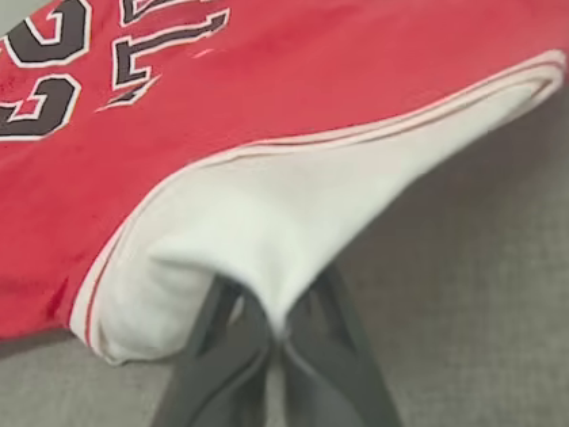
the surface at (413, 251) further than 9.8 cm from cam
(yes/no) yes
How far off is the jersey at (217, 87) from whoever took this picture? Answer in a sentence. The jersey at (217, 87) lies at roughly 22.5 cm from the camera.
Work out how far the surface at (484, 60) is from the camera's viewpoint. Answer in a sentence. Measured from the camera, the surface at (484, 60) is 16.8 cm away.
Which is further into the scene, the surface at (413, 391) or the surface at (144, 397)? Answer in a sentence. Between the surface at (413, 391) and the surface at (144, 397), the more distant from the lens is the surface at (144, 397).
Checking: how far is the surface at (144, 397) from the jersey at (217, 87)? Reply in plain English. Straight-line distance, the surface at (144, 397) to the jersey at (217, 87): 10.3 cm.
